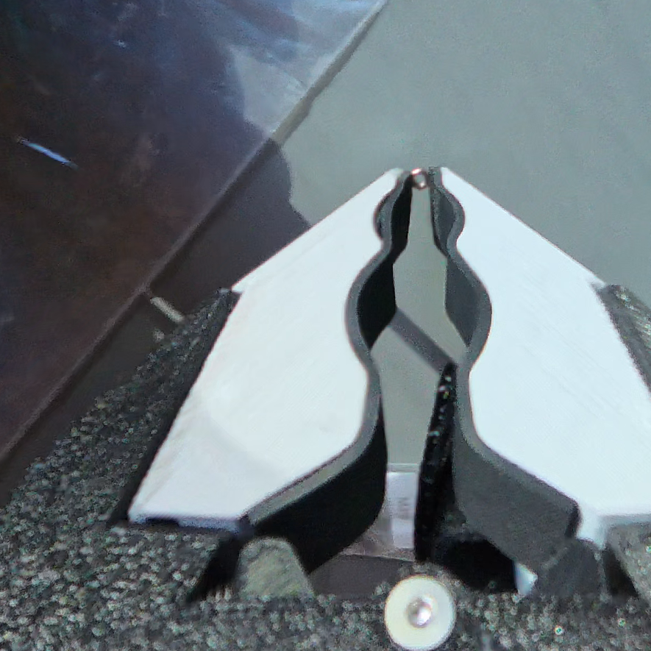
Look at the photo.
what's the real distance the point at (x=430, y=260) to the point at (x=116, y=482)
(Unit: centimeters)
It's about 11.2 centimeters.
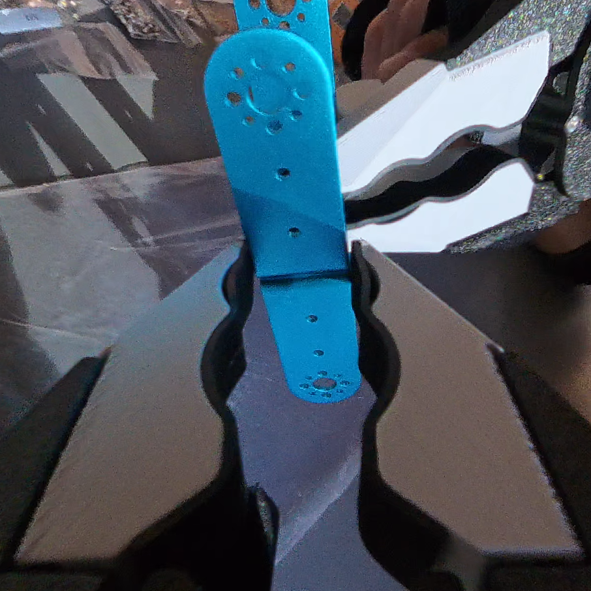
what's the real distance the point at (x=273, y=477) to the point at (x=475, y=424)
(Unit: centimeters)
It's about 14.4 centimeters.
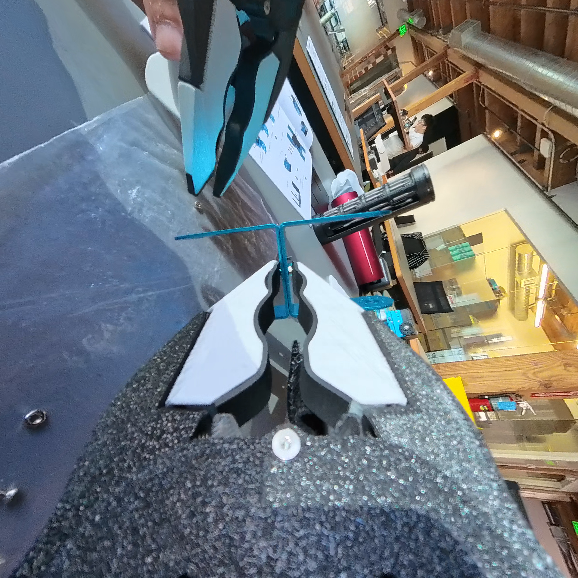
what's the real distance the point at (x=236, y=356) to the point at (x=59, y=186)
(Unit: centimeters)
It's about 13.2 centimeters.
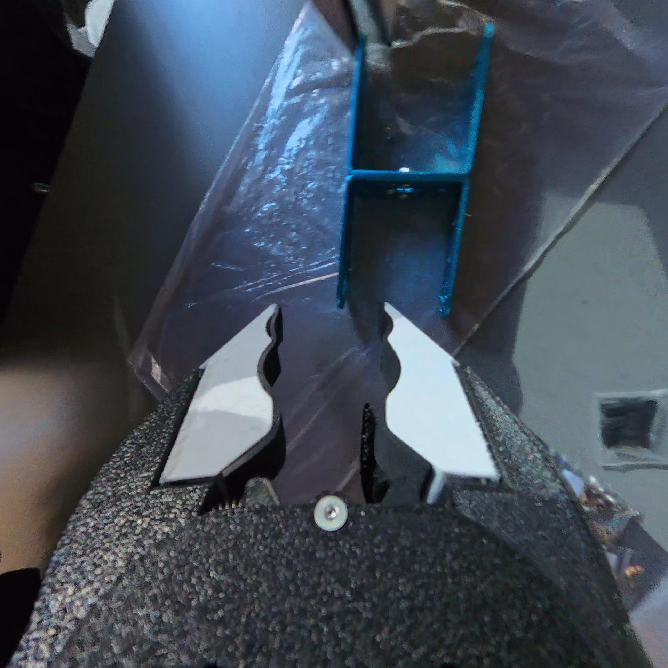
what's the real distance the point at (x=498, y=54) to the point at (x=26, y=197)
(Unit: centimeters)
It's about 30.1 centimeters.
